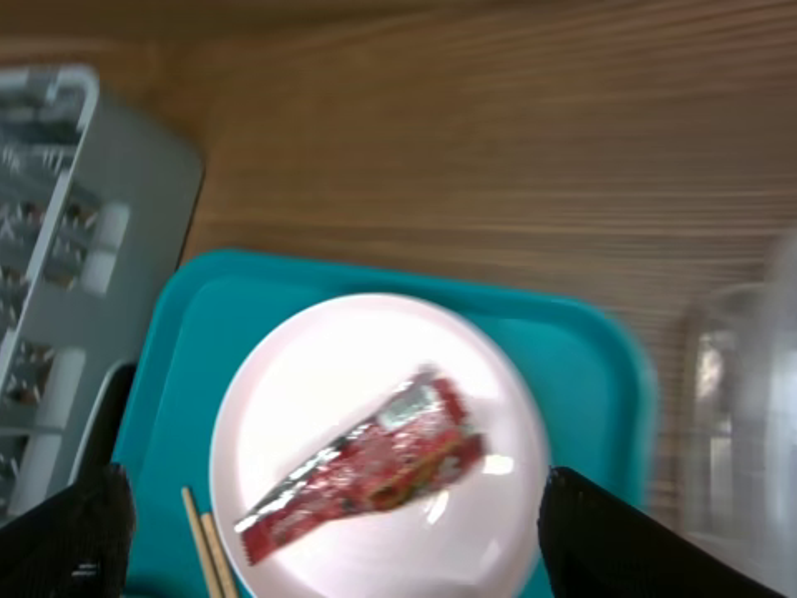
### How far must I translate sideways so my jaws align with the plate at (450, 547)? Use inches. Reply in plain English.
The arm's lateral step to align the jaws with the plate at (450, 547) is 2.3 in right.

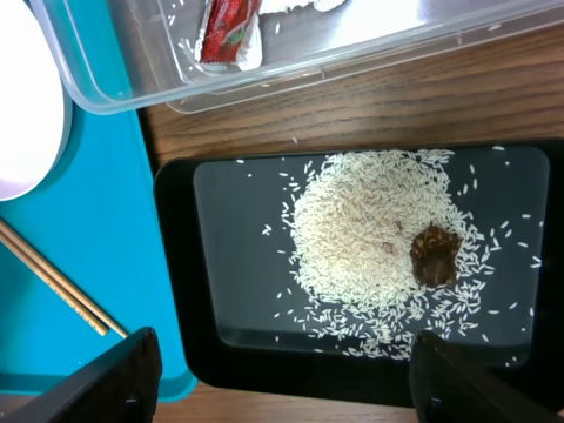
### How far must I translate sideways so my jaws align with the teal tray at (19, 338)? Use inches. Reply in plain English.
The arm's lateral step to align the jaws with the teal tray at (19, 338) is 11.1 in left.

